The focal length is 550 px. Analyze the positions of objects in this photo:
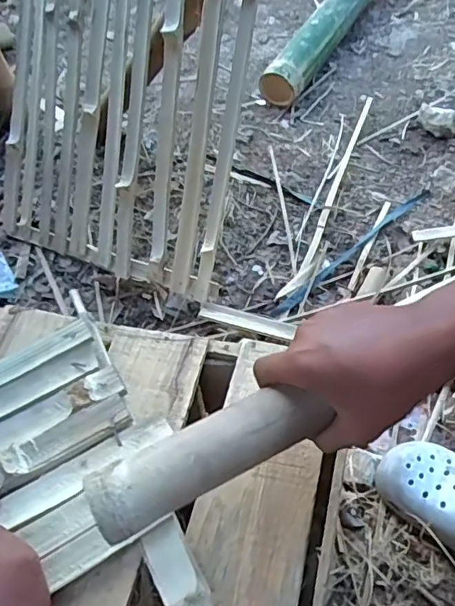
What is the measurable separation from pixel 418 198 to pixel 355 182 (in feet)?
0.414

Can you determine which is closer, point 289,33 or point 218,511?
point 218,511

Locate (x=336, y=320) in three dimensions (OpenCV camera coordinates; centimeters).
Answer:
(7.4, 1.2, 36.9)

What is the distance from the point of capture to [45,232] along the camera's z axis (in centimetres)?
106.6

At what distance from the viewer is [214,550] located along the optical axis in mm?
404

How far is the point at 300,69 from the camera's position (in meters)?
1.201

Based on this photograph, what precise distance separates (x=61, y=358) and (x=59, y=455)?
84 mm

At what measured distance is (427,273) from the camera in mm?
912

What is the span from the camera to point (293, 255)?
984 millimetres

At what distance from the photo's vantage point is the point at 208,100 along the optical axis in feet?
2.640

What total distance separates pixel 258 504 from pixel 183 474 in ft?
0.325

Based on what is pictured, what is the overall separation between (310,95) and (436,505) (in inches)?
35.74

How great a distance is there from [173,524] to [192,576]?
40 mm

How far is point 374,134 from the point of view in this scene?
114.2 centimetres

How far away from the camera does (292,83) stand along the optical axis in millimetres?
1186

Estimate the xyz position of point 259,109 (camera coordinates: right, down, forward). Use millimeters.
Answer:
(72, -433, 1232)

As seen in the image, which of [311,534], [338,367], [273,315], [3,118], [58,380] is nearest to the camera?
[338,367]

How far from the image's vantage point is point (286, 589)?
0.387 m

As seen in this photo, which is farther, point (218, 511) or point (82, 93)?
point (82, 93)

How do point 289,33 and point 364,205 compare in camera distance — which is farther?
point 289,33

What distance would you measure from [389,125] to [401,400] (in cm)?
94.3

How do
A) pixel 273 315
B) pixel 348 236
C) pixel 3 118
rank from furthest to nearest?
pixel 3 118 → pixel 348 236 → pixel 273 315

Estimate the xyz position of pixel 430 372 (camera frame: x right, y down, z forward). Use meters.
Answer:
(0.128, 0.044, 0.341)
